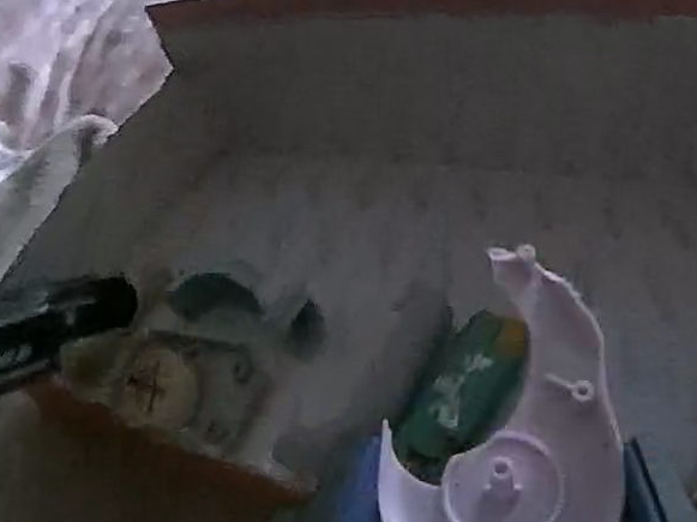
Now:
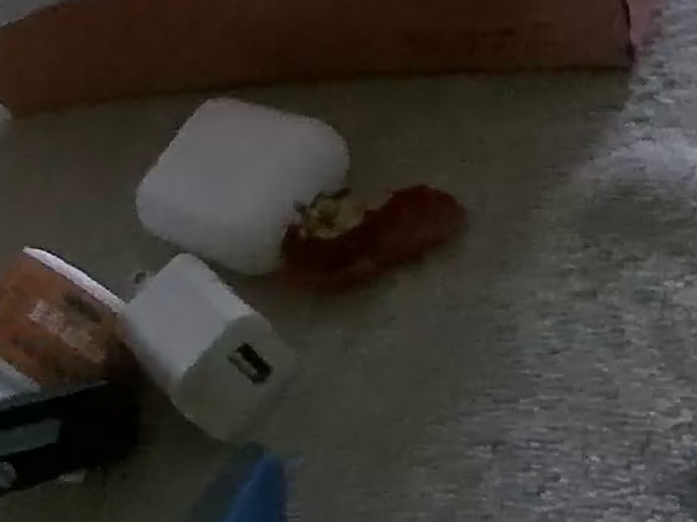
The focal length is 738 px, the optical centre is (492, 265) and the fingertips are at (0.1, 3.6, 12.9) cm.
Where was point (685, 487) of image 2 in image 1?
out of view
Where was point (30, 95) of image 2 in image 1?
[66, 413]
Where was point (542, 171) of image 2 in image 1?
out of view
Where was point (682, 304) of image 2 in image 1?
out of view
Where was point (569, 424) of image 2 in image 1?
out of view
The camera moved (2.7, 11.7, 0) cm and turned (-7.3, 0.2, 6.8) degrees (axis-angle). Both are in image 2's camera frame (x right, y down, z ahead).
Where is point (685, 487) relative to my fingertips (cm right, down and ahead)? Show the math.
Same point in image 1: out of view, so can't triangulate
Depth by eye ≈ 12.0 cm
Right of the camera ≈ 3.3 cm
Down from the camera ≈ 3.8 cm
From the fingertips = (right, down, depth) − fingertips = (3.3, 3.8, 12.0) − (0.1, 3.6, 12.9) = (3.2, 0.2, -0.9) cm
Between the fingers? maybe
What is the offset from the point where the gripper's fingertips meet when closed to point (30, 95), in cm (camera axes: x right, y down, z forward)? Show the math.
Same point in image 1: (66, 413)
Lens distortion: too large to triangulate
Depth by eye ≈ 25.8 cm
Right of the camera ≈ -19.3 cm
Down from the camera ≈ -7.1 cm
From the fingertips = (right, down, depth) − fingertips = (-19.3, -7.1, 25.8) − (0.1, 3.6, 12.9) = (-19.4, -10.7, 12.9) cm
Between the fingers? no
